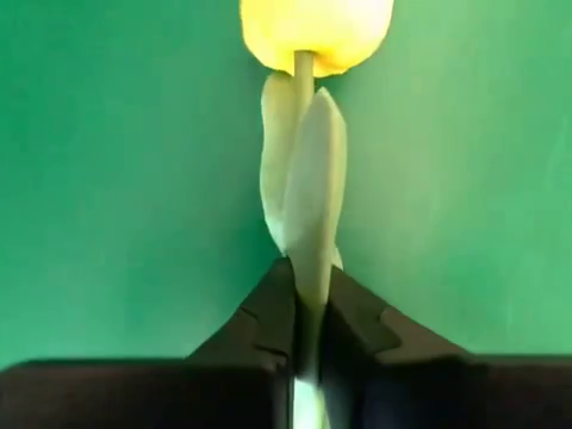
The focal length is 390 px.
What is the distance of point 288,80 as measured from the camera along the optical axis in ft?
0.32

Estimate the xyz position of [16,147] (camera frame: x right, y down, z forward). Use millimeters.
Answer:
(-80, -20, 107)

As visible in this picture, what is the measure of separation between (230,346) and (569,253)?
10.6 cm

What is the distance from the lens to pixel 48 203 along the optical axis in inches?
4.28

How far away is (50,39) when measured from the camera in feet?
0.35

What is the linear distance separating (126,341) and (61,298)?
0.078 feet

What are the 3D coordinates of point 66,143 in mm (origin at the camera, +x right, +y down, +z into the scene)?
(-64, -21, 108)

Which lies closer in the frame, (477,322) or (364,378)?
(364,378)

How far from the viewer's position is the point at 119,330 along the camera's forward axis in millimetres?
113

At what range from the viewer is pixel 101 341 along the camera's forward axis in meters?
0.11

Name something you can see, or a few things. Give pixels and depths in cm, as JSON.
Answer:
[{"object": "bud", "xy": [317, 30], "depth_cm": 7.9}]

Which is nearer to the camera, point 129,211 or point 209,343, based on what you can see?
point 209,343

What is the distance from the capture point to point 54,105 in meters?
0.11

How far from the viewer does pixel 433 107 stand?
0.11 meters

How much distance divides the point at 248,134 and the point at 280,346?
6.5 centimetres

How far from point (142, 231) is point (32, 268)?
36 mm

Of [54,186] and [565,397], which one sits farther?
[54,186]

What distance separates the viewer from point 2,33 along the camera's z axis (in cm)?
10.5
